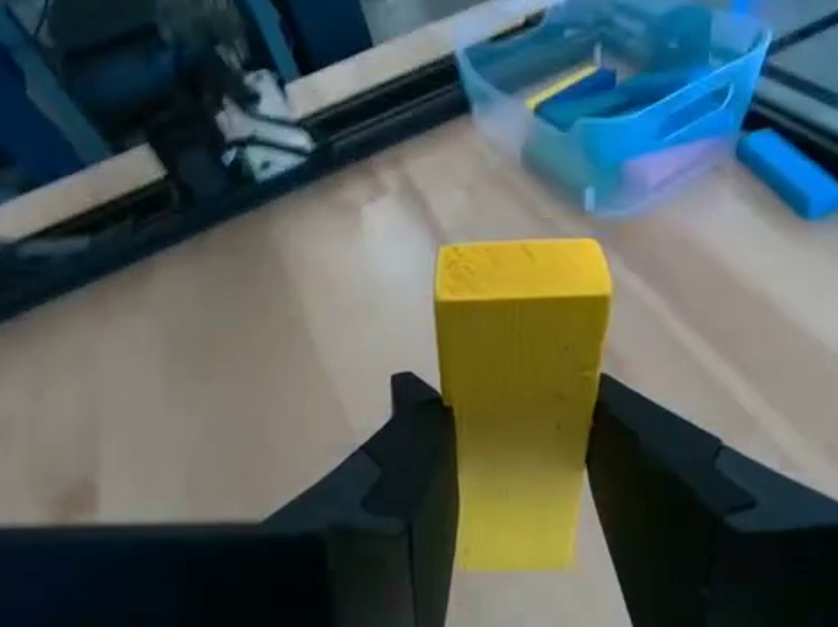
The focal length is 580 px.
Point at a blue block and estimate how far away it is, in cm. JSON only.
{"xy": [784, 168], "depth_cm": 36.3}
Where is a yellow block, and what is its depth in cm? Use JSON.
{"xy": [522, 294], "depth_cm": 7.9}
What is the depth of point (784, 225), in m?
0.351
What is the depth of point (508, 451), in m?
0.096
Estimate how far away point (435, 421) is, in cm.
8.3
